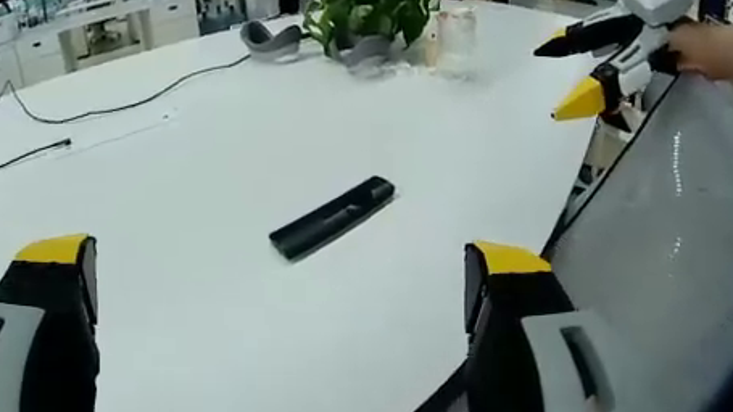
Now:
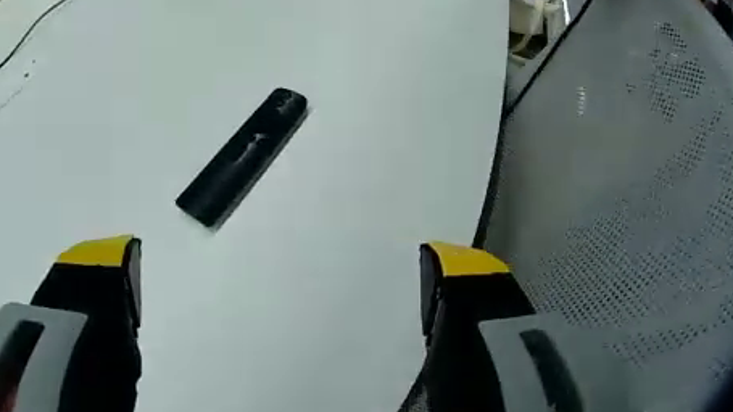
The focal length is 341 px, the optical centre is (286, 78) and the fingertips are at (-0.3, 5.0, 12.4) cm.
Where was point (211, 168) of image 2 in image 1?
[305, 219]
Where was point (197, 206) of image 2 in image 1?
[285, 243]
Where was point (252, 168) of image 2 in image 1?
[338, 227]
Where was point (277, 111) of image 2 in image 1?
[370, 192]
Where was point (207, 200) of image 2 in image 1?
[294, 240]
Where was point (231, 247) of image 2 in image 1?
[302, 278]
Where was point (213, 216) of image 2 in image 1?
[295, 252]
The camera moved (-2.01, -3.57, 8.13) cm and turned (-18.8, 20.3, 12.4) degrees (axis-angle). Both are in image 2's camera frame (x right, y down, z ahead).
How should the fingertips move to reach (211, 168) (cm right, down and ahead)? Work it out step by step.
In image 1: (305, 219)
Lens distortion: too large to triangulate
Depth by eye ~ 27.1 cm
Right of the camera ~ -6.2 cm
Down from the camera ~ 7.5 cm
From the fingertips = (right, down, depth) - fingertips = (-6.2, 7.5, 27.1) - (-0.3, 5.0, 12.4) = (-5.9, 2.5, 14.7) cm
Between the fingers? no
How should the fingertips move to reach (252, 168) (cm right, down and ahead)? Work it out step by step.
In image 1: (338, 227)
Lens distortion: too large to triangulate
Depth by eye ~ 27.2 cm
Right of the camera ~ -2.8 cm
Down from the camera ~ 7.4 cm
From the fingertips = (right, down, depth) - fingertips = (-2.8, 7.4, 27.2) - (-0.3, 5.0, 12.4) = (-2.5, 2.4, 14.8) cm
Between the fingers? no
